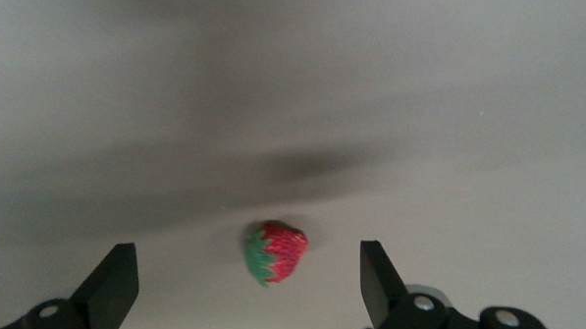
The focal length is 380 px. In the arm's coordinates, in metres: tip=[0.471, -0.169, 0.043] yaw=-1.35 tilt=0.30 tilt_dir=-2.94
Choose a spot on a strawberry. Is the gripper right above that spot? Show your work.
Strawberry: at (277, 246)
Spot straight below the gripper: (254, 181)
Gap right in the picture ≈ 0.012 m
Gap up in the picture ≈ -0.031 m
Picture right, in the arm's axes = (cos(yaw), sin(yaw)) = (cos(-1.35), sin(-1.35)) = (0.219, -0.976)
Picture up, in the arm's axes = (-sin(yaw), cos(yaw)) = (0.976, 0.219)
Move = gap right × picture right + gap up × picture up = 0.012 × (0.219, -0.976) + (-0.031) × (0.976, 0.219) = (-0.028, -0.019) m
New position = tip + move = (0.471, -0.169) + (-0.028, -0.019) = (0.443, -0.188) m
Length of the move = √((-0.028)² + (-0.019)²) = 0.034 m
Lined up (within 0.02 m)? 0.034 ≥ 0.02, so no
